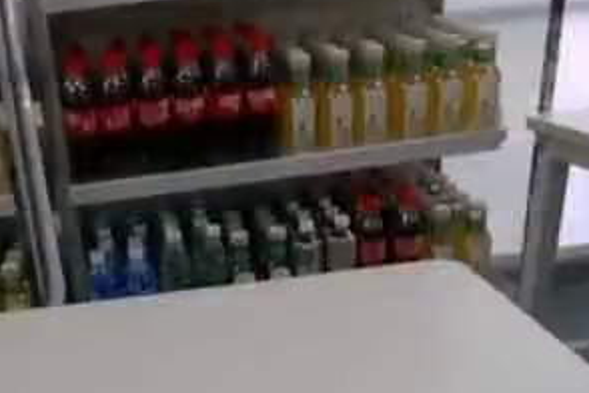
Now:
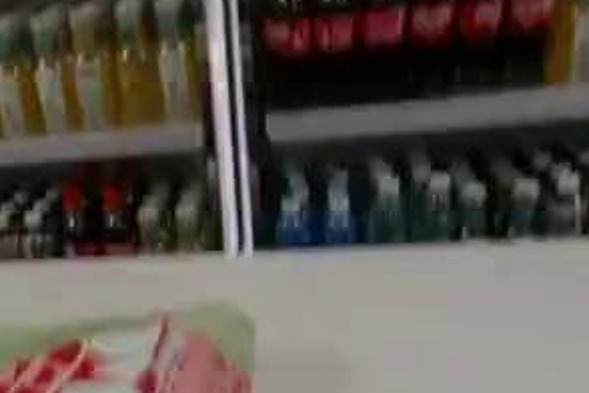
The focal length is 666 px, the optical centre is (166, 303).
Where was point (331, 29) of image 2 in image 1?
[113, 114]
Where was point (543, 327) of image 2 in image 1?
[177, 341]
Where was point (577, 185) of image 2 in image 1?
[313, 225]
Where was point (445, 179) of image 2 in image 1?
[217, 227]
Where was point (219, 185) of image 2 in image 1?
[34, 244]
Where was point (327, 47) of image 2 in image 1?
[111, 128]
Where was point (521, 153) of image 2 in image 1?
[279, 200]
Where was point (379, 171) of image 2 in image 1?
[167, 223]
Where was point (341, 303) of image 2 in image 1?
[69, 337]
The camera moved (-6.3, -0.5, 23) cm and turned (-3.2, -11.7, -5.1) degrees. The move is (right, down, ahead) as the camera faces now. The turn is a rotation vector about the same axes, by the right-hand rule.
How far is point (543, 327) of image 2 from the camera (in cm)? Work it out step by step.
Same point in image 1: (177, 341)
Lens distortion: small
Corrected for the turn = (177, 341) rotated by (3.2, 11.7, 5.1) degrees = (313, 311)
Disparity in x = 313 − 543 = -230 px
Pixels from centre = 313 − 166 = 147 px
Depth = (focal length × move right − pixels from centre × move ahead) ÷ disparity = (666 × (-6.3) − 147 × 23) ÷ (-230) = (-4195.8 − 3381) ÷ (-230) = -7576.8 ÷ (-230) = 32.9 cm
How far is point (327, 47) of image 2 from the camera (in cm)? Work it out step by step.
Same point in image 1: (111, 128)
Lens distortion: small
Corrected for the turn = (111, 128) rotated by (3.2, 11.7, 5.1) degrees = (266, 88)
Disparity in x = 266 − 327 = -61 px
Pixels from centre = 266 − 166 = 100 px
Depth = (focal length × move right − pixels from centre × move ahead) ÷ disparity = (666 × (-6.3) − 100 × 23) ÷ (-61) = (-4195.8 − 2300) ÷ (-61) = -6495.8 ÷ (-61) = 106.5 cm
